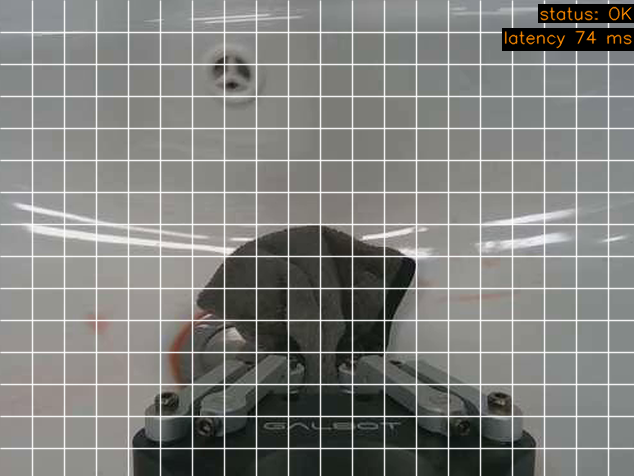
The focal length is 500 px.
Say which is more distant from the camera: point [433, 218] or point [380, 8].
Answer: Point [433, 218].
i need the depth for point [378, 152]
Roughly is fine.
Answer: 23 cm.
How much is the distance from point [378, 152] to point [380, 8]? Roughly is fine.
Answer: 6 cm.
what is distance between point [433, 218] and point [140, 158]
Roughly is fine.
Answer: 15 cm.
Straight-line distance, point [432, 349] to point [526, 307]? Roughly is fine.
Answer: 5 cm.
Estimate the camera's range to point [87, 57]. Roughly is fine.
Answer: 23 cm.
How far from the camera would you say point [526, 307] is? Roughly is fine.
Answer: 24 cm.
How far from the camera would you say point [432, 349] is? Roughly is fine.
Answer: 23 cm.
